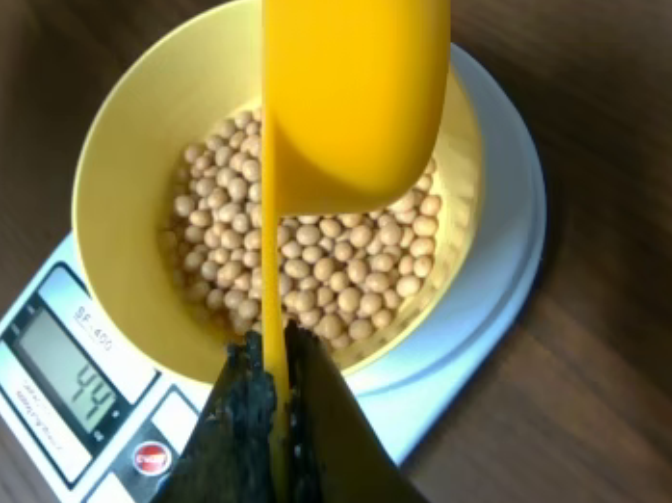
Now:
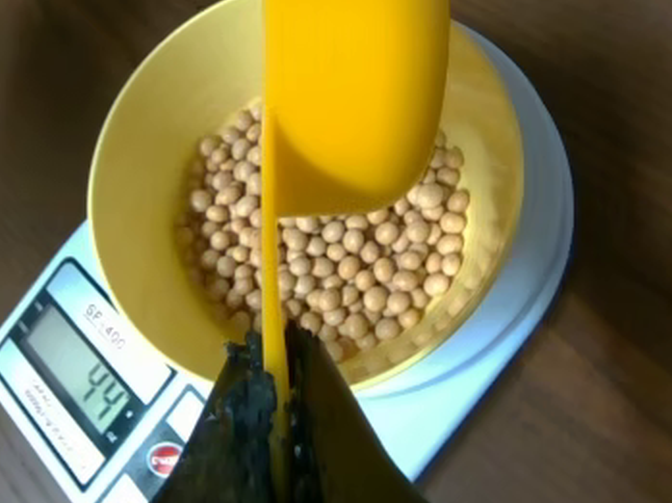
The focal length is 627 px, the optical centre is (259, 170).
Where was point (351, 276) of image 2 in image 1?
[326, 278]
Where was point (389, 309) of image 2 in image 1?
[362, 309]
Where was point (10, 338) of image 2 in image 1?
[3, 340]
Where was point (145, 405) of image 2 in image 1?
[131, 405]
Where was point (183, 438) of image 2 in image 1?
[171, 437]
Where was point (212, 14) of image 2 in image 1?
[202, 22]
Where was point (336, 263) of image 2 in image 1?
[311, 265]
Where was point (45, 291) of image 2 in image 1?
[36, 295]
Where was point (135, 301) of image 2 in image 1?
[119, 303]
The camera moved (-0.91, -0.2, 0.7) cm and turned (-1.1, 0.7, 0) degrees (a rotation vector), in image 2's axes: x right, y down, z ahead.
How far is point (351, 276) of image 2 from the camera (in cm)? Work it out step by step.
In image 1: (326, 278)
Lens distortion: small
Corrected for the turn = (326, 278) rotated by (1.1, -0.7, 0) degrees = (318, 266)
Disparity in x = 318 - 351 = -33 px
Pixels from centre = 318 - 259 = 59 px
Depth = (focal length * move right - pixels from centre * move ahead) / disparity = (627 * (-0.91) - 59 * 0.7) / (-33) = (-570.57 - 41.3) / (-33) = -611.87 / (-33) = 18.5 cm
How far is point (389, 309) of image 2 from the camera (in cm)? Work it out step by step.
In image 1: (362, 309)
Lens distortion: small
Corrected for the turn = (362, 309) rotated by (1.1, -0.7, 0) degrees = (354, 296)
Disparity in x = 354 - 389 = -35 px
Pixels from centre = 354 - 259 = 95 px
Depth = (focal length * move right - pixels from centre * move ahead) / disparity = (627 * (-0.91) - 95 * 0.7) / (-35) = (-570.57 - 66.5) / (-35) = -637.07 / (-35) = 18.2 cm
